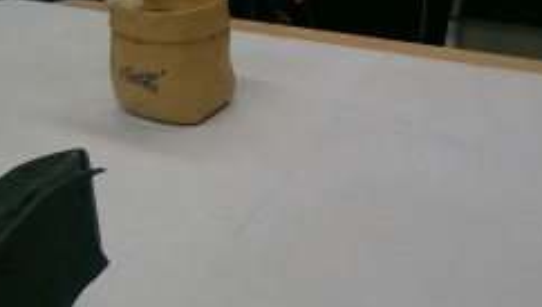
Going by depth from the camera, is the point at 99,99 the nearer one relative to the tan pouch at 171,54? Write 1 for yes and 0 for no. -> 0
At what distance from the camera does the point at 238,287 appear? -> Estimated at 20.5 centimeters.
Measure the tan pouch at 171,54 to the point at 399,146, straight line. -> About 15.3 centimeters apart.
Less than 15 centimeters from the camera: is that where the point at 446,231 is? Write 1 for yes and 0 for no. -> 0
